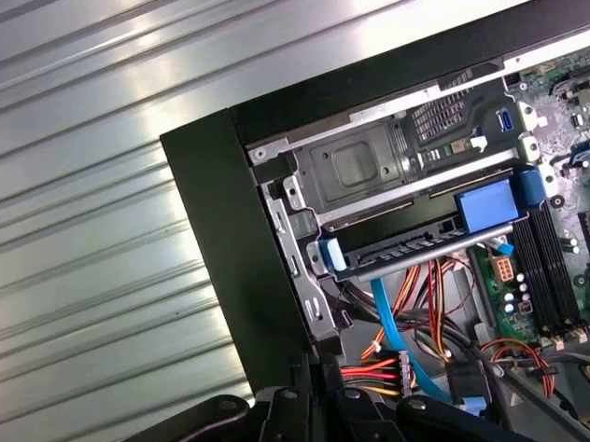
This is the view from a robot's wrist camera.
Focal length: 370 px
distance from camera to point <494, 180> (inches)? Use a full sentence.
The z-distance from the camera to point <494, 180> is 7.4 inches.
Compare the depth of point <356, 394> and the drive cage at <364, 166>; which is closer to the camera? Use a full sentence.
Between point <356, 394> and the drive cage at <364, 166>, the one more in the foreground is point <356, 394>.
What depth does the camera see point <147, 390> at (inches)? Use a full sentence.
The distance from the camera to point <147, 390> comes out to 14.0 inches.
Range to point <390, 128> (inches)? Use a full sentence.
Point <390, 128> is at a depth of 13.3 inches.
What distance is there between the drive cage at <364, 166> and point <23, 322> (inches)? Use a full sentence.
distance from the drive cage at <364, 166> to point <23, 322> is roughly 14.3 inches
